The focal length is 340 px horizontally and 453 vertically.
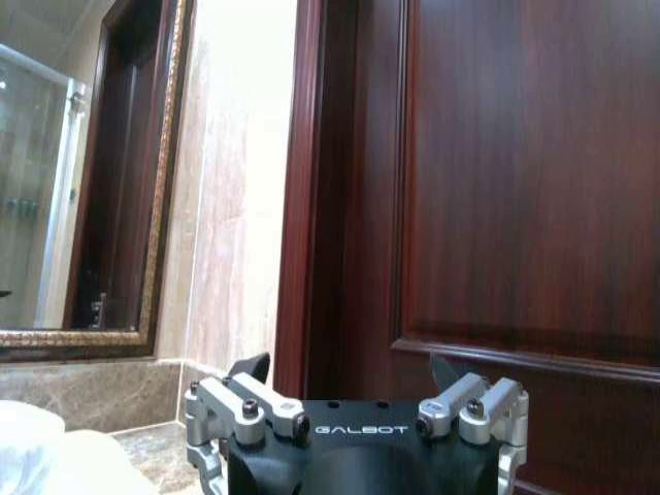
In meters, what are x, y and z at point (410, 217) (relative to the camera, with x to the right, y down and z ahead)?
(0.140, -0.049, 0.637)

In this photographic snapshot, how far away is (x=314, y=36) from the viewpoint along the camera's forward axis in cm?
70.5

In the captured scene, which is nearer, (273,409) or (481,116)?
(273,409)

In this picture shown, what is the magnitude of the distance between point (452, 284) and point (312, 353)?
271 millimetres

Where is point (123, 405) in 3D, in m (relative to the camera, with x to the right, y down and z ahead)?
(-0.495, 0.268, 0.766)

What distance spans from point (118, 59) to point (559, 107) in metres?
1.99

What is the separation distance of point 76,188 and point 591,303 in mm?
2043

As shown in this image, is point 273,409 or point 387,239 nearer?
point 273,409

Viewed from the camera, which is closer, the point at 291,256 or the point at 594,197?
the point at 594,197

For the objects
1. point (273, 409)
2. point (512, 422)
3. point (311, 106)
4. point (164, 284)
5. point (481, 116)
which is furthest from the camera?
point (164, 284)

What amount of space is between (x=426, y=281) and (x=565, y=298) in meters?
0.21

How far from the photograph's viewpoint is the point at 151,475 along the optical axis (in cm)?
60.6

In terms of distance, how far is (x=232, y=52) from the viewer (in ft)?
3.15

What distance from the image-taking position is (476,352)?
0.53m

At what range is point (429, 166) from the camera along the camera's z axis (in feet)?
2.05

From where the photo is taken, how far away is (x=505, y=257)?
0.52 meters

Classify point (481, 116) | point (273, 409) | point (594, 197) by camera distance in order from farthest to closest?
1. point (481, 116)
2. point (594, 197)
3. point (273, 409)

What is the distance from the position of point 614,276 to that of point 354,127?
510mm

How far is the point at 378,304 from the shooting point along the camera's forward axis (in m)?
0.65

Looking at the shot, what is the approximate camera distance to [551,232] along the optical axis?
0.49 meters

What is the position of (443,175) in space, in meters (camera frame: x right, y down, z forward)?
(0.193, -0.103, 0.606)

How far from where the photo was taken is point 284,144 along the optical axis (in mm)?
759

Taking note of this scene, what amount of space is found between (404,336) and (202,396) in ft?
1.66
